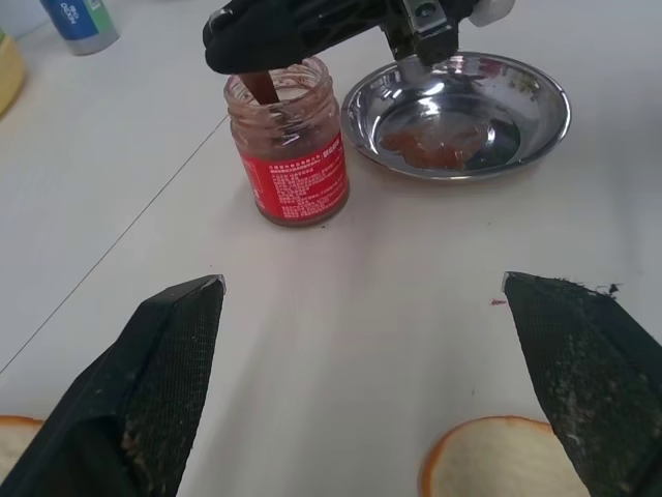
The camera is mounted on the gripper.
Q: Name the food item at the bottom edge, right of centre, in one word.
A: Bread
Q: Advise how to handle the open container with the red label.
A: Grip it gently but firmly around the sides and keep it upright so that nothing spills.
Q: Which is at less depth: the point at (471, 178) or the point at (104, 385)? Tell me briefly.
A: The point at (104, 385) is in front.
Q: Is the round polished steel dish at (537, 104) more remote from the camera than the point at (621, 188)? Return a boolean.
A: true
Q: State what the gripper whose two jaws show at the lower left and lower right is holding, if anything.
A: Its jaws are open and it is holding nothing.
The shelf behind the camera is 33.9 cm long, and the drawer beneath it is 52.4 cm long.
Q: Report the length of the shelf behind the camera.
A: The shelf behind the camera is 33.9 cm long.
